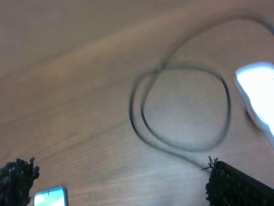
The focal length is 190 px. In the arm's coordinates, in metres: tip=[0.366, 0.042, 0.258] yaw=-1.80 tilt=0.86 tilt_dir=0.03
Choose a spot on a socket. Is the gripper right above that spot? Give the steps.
Socket: at (271, 107)
Going straight down, the gripper lands at: (166, 177)
Offset right in the image ≈ 0.167 m
Offset up in the image ≈ 0.095 m
Image right, in the arm's axes = (cos(yaw), sin(yaw)) = (cos(-1.80), sin(-1.80)) = (-0.227, -0.974)
Image up, in the arm's axes = (-sin(yaw), cos(yaw)) = (0.974, -0.227)
Move = offset right × image right + offset up × image up = 0.167 × (-0.227, -0.974) + 0.095 × (0.974, -0.227) = (0.055, -0.184) m
New position = tip + move = (0.366, 0.042) + (0.055, -0.184) = (0.421, -0.142) m
Distance to move = √(0.055² + (-0.184)²) = 0.192 m
Lined up (within 0.02 m)? 0.192 ≥ 0.02, so no
